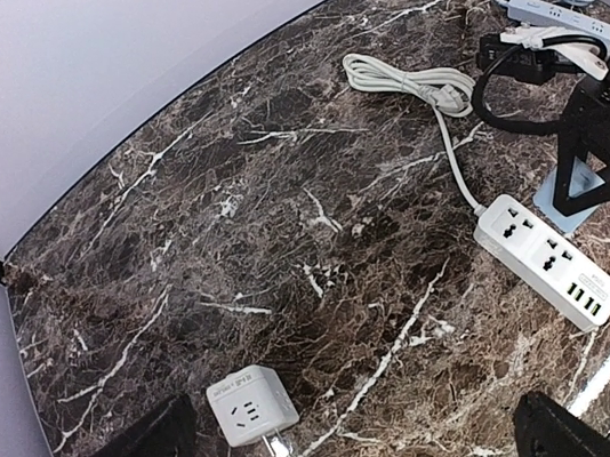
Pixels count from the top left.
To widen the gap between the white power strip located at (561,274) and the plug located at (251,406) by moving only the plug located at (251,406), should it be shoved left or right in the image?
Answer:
left
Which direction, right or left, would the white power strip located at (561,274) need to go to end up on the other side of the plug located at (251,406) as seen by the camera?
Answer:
left
